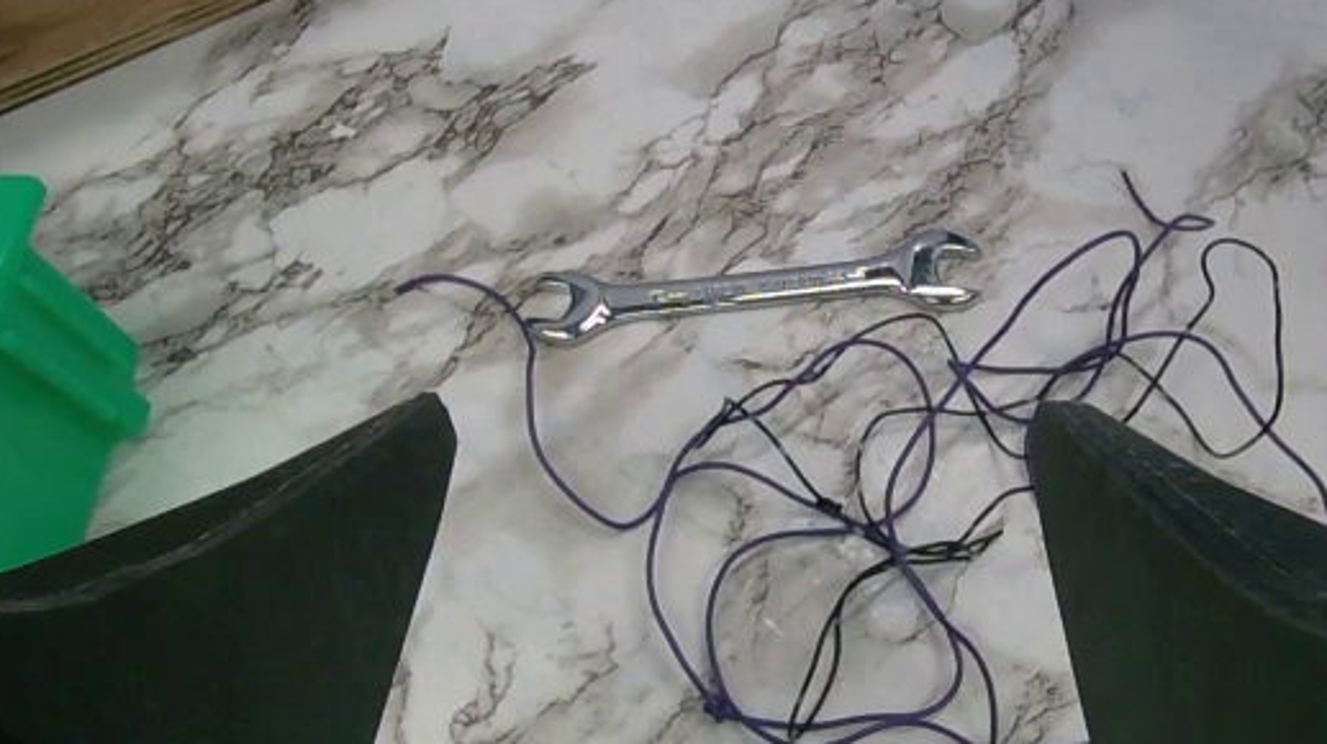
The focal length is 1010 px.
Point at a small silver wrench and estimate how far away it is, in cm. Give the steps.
Pixel: (904, 273)
Opposite edges: (571, 302), (939, 269)
Apparent span = √((939 − 571)² + (302 − 269)²) = 369 px
Physical span ≈ 12.1 cm
Distance from the camera = focal length × physical span / apparent span = 1010 × 12.1 / 369 = 33.1 cm
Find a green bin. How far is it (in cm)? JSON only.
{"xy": [50, 396], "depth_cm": 25.3}
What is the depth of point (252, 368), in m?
0.306
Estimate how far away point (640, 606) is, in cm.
28.1
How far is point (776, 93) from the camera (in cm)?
37.3
